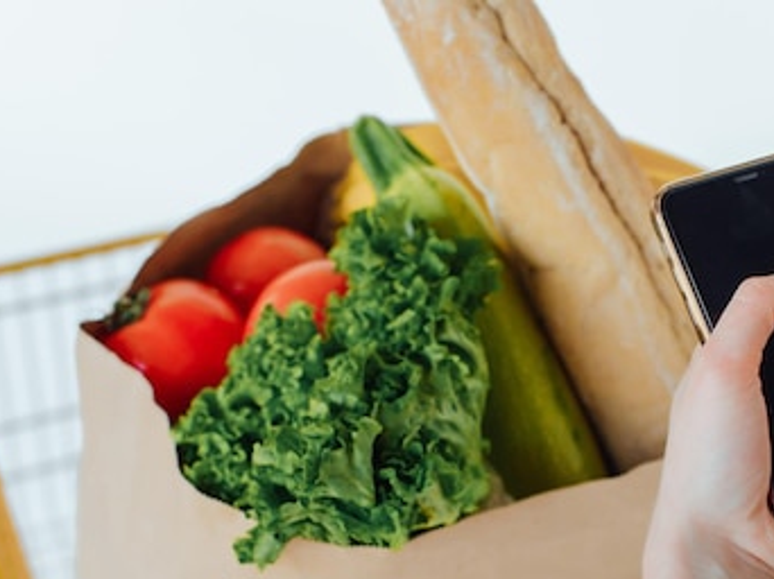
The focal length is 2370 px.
**distance the lettuce seen at 356,399 and pixel 383,159
Give it in metres. Just the number.**
0.22

**I need to know if the lettuce seen at 356,399 is closer than 0.7 metres to the camera.**
nope

**What depth would a depth sensor at the camera report for the red tomato seen at 175,338? Give it in metres. Just the number.**
1.31

**What's the 3D distance the red tomato seen at 175,338 to pixel 390,439? Give it in metres. Just the number.**
0.17

**Tell me how far into the scene pixel 390,439 sits, measured from the camera. Give it in metres. Just the number.**
1.21

